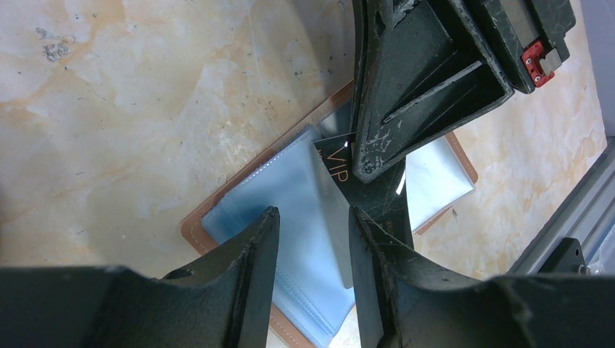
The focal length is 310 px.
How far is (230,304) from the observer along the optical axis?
62mm

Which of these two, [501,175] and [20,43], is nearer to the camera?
[20,43]

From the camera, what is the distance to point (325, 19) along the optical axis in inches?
6.88

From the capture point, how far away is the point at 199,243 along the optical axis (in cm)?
14.2

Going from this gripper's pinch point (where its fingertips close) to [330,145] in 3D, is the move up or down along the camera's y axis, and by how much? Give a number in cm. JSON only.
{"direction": "up", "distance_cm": 3.4}

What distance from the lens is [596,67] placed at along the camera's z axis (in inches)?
14.16

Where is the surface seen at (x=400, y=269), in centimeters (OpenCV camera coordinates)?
(2.2, 2.3, 7.7)

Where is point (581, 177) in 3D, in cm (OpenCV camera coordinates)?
(29.5, 0.4, 34.0)

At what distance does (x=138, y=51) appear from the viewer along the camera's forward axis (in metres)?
0.13

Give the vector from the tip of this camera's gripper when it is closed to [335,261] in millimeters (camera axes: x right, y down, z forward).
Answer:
(12, 29, 23)

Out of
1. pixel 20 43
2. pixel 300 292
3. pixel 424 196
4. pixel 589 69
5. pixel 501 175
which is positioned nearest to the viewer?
pixel 20 43

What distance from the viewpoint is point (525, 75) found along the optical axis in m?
0.12

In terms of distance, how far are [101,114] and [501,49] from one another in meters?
0.16

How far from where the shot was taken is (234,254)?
0.289 feet

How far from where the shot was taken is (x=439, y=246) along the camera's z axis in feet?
0.74

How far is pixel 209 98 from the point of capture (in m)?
0.14

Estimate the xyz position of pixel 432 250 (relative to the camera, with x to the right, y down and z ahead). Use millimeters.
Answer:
(85, 54, 221)

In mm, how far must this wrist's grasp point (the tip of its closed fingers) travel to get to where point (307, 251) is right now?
26

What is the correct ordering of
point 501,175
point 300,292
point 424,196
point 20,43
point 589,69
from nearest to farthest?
point 20,43 → point 300,292 → point 424,196 → point 501,175 → point 589,69

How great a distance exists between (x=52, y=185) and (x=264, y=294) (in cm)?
9.0

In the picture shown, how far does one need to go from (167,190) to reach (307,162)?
0.222 feet

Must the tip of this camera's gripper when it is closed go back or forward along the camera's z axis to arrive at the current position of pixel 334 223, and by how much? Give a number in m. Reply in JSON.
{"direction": "forward", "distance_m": 0.021}

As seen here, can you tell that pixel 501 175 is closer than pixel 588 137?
Yes

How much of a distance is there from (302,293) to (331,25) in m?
0.15

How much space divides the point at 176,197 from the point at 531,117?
0.31 meters

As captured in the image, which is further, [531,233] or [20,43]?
[531,233]

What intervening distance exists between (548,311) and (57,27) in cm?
16.2
